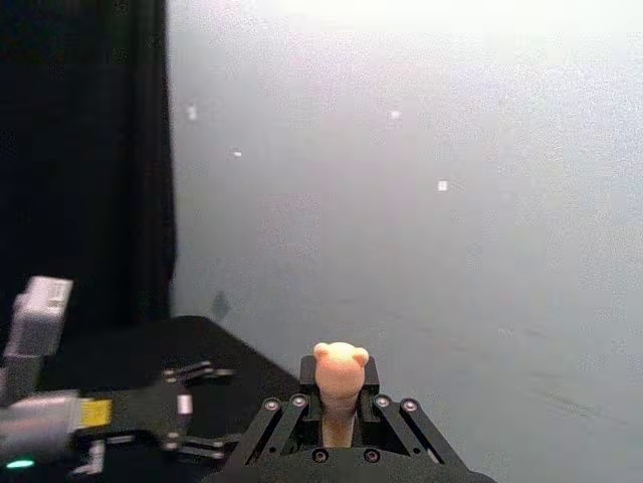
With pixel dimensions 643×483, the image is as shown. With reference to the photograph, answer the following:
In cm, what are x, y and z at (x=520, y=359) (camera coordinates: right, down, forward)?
(22.0, 12.8, 42.7)

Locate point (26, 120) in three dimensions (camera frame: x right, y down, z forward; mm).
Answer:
(-583, -242, 782)

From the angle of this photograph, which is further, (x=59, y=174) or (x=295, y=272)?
(x=59, y=174)

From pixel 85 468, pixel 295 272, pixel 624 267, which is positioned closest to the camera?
pixel 85 468

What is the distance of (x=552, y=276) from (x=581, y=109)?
162mm

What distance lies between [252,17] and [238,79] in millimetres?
108

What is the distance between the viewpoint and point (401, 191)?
1.686 ft

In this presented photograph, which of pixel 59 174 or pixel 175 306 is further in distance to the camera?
pixel 175 306

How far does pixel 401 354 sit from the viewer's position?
0.54 meters

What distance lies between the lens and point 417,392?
52.4cm

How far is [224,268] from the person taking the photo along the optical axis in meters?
0.83

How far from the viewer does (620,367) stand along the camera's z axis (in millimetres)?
364

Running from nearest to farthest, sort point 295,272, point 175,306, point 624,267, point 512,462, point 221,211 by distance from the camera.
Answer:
point 624,267
point 512,462
point 295,272
point 221,211
point 175,306

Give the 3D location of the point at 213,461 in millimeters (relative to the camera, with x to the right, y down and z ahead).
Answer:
(-96, 200, 358)

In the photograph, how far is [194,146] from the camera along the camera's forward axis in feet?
2.87

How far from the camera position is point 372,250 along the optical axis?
0.56 m

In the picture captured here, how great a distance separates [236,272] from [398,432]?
712 mm

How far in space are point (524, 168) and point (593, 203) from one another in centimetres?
7.1

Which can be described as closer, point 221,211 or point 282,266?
point 282,266

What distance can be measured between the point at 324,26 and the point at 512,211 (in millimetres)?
378

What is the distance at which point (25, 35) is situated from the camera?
0.76 m

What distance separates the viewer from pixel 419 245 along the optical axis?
502mm

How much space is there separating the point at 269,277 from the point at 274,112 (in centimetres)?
29.1
